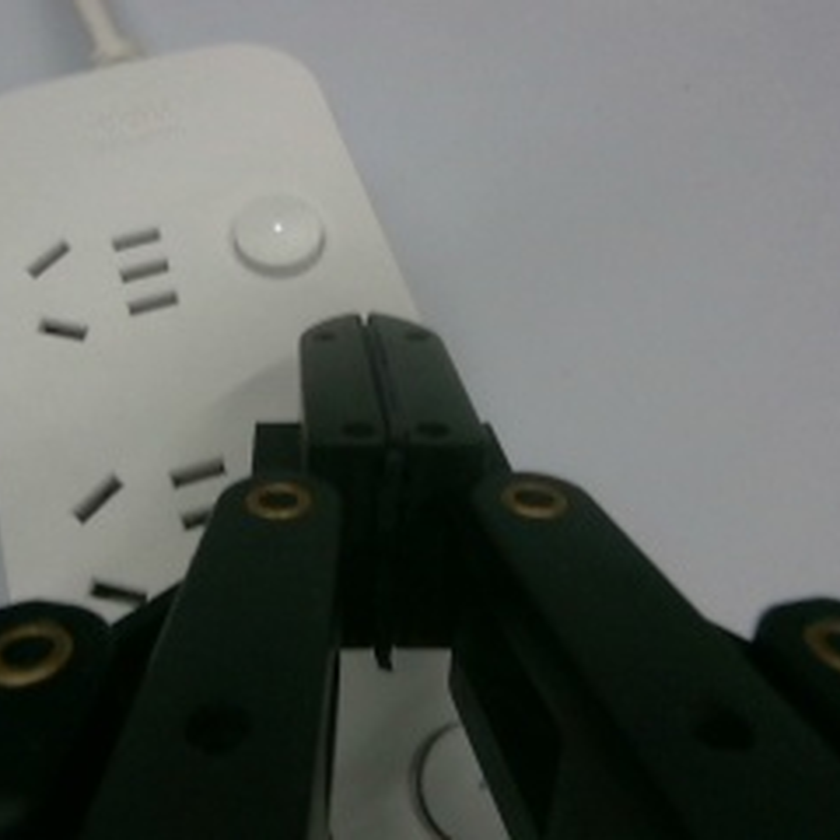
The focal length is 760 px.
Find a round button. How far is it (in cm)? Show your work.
Location: (278, 239)
Edge pixels: (232, 234), (323, 234)
Apparent size = 323 - 232 = 91 px
Real size: about 1.5 cm
Distance = focal length * real size / apparent size = 760 * 1.5 / 91 = 12.5 cm
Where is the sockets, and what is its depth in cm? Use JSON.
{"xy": [96, 278], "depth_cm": 12.2}
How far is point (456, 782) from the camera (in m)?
0.09
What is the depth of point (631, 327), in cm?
15.3
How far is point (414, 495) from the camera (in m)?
0.08
